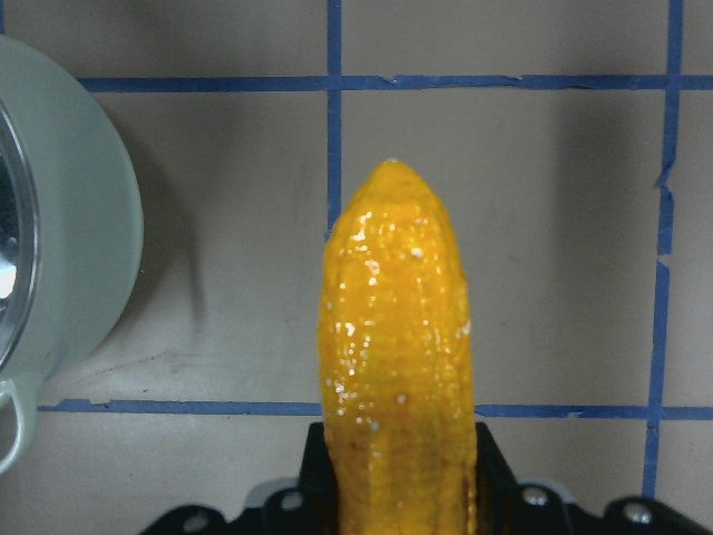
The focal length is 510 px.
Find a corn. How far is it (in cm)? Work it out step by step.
Position in the image: (394, 323)
Endpoints: (319, 353), (469, 345)
Apparent size = √((469 − 319)² + (353 − 345)²) = 150 px
Physical size ≈ 3.9 cm
Distance from the camera = focal length × physical size ÷ apparent size = 510 × 3.9 ÷ 150 = 13.3 cm
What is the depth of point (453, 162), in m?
0.36
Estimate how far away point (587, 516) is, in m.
0.11
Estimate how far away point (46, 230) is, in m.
0.26
